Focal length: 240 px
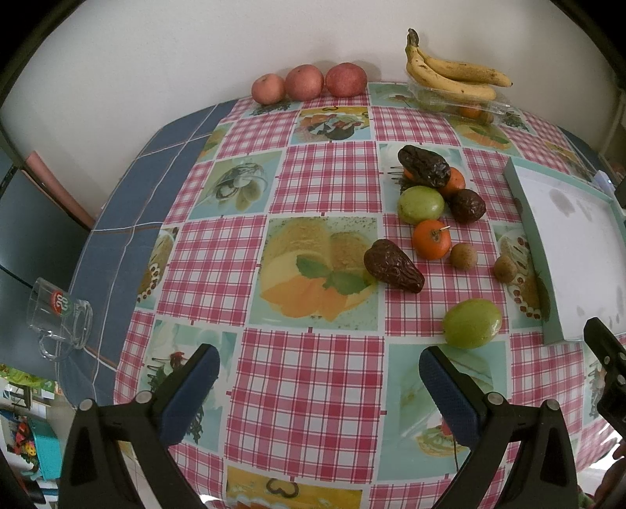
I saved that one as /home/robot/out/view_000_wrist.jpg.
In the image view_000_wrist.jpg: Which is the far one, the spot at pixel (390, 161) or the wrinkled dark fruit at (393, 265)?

the spot at pixel (390, 161)

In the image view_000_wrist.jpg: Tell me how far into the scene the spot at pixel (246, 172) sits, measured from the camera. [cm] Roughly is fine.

30cm

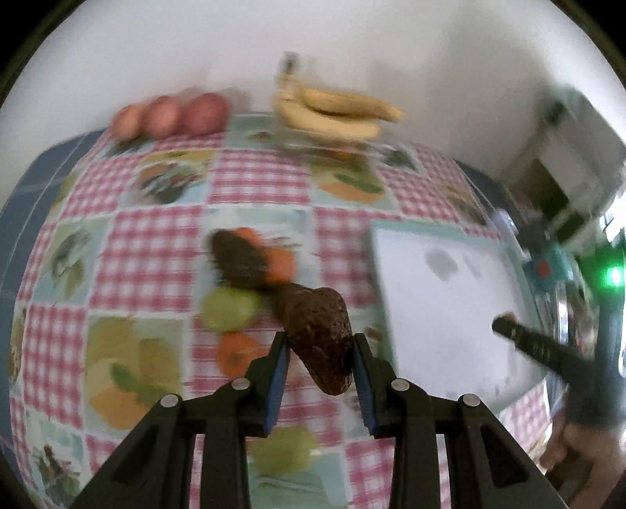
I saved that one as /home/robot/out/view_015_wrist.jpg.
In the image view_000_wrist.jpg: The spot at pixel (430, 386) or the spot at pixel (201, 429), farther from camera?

the spot at pixel (201, 429)

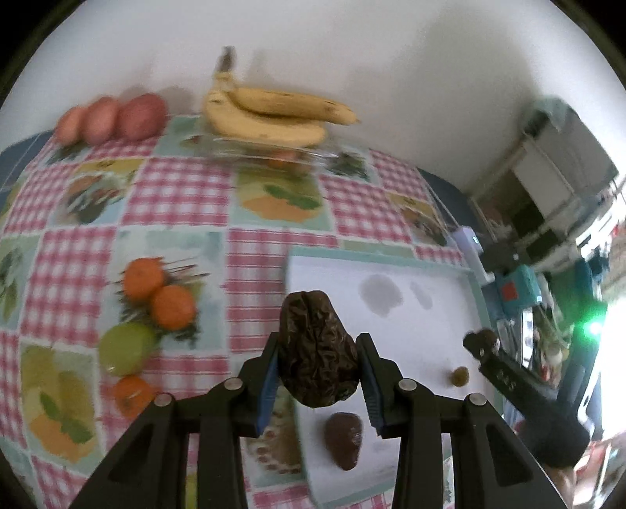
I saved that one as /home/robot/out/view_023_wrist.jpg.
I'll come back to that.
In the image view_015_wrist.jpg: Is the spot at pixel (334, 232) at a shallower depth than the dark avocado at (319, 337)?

no

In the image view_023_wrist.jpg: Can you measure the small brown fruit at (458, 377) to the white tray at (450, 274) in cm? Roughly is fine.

15cm

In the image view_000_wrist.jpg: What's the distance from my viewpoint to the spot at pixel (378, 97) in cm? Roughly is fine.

34cm

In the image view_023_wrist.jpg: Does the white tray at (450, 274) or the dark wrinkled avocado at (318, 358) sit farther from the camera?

the white tray

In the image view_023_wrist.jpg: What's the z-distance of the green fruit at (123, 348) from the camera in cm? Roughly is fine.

12cm

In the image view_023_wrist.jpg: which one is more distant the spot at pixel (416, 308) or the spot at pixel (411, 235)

the spot at pixel (411, 235)

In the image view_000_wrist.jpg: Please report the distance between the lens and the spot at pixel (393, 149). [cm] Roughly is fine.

27cm

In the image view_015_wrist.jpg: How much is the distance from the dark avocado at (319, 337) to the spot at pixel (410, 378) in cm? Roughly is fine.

15cm

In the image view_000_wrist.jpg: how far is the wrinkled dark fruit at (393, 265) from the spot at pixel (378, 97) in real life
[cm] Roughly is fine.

36cm

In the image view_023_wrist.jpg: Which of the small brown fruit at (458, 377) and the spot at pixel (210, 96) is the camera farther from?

the small brown fruit at (458, 377)

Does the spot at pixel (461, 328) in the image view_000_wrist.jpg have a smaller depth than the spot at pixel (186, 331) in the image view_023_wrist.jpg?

yes

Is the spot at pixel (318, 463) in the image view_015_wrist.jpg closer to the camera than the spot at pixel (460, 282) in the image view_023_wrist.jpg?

yes

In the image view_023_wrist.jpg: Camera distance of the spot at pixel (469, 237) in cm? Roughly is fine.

38cm

